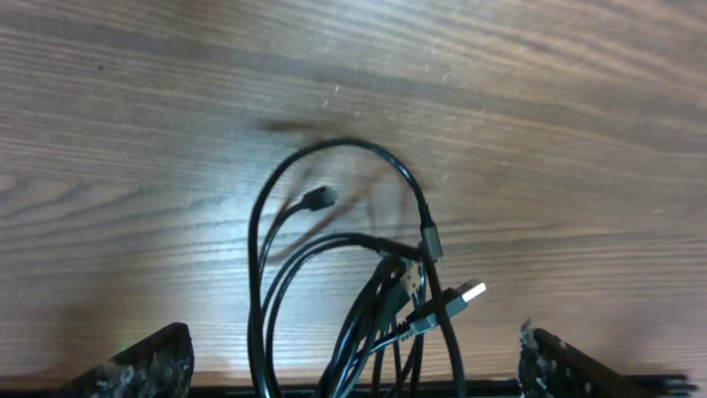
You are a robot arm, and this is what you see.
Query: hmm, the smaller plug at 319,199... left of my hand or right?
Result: Left.
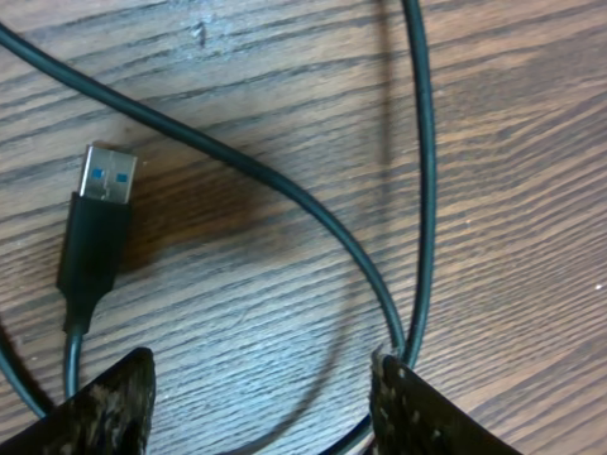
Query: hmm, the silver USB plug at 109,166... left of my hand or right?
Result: Left.
